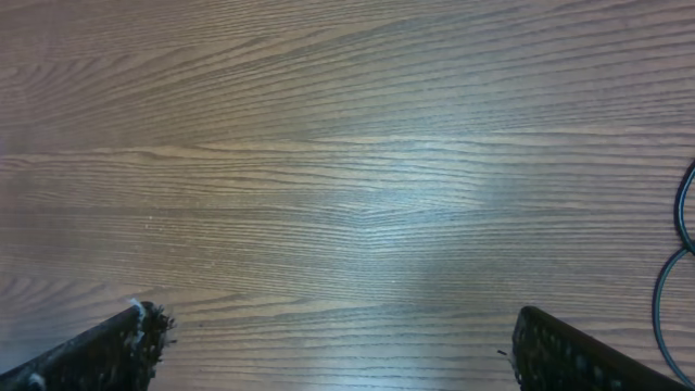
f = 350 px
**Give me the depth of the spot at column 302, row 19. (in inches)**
15.2 in

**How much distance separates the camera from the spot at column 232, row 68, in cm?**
40.1 cm

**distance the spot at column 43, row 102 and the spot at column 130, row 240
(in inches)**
9.4 in

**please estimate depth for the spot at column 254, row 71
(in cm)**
39.4 cm

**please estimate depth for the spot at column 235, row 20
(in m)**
0.406 m

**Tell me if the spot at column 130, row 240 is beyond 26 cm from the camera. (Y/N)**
Y

